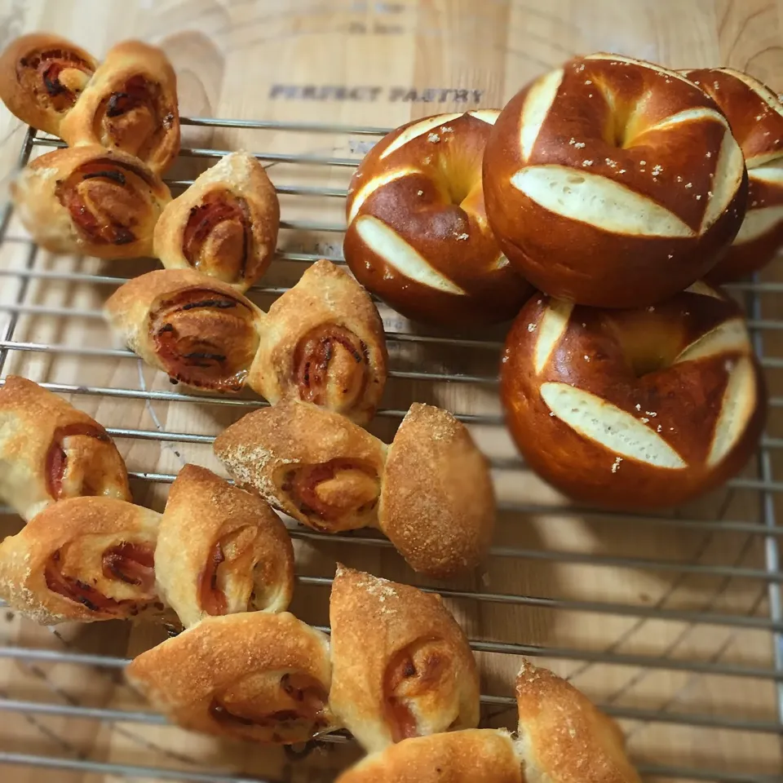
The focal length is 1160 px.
Query: How wide must the gripper open to fit around the pretzel bagel at pixel (x=613, y=181) (mm)? Digits only.
Result: 98
Query: From the camera, how far is the pretzel bagel at pixel (x=613, y=181) (mm)? Digits only.
Result: 422
